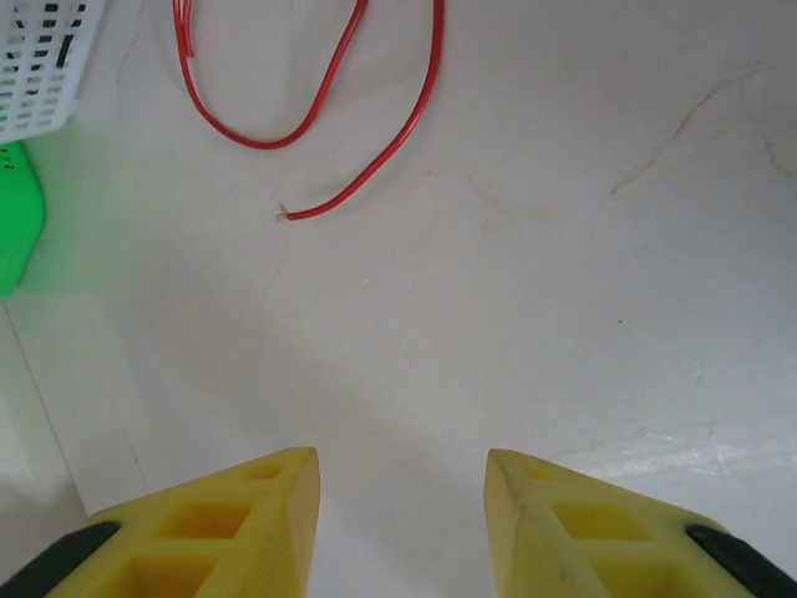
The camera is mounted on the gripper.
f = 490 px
If the frame stays fixed, which way must the picture move to put the green plastic basket seen at column 20, row 192 in the centre, right or left?
A: left B: right
=> B
Suppose the image were accidentally flipped top-to-bottom. On which side of centre would the white basket seen at column 45, row 34 then be, right or left?
A: right B: left
=> B
To move the green plastic basket seen at column 20, row 192 farther from the frame's centre, would a right or left pan of the camera help?
A: right B: left
=> A
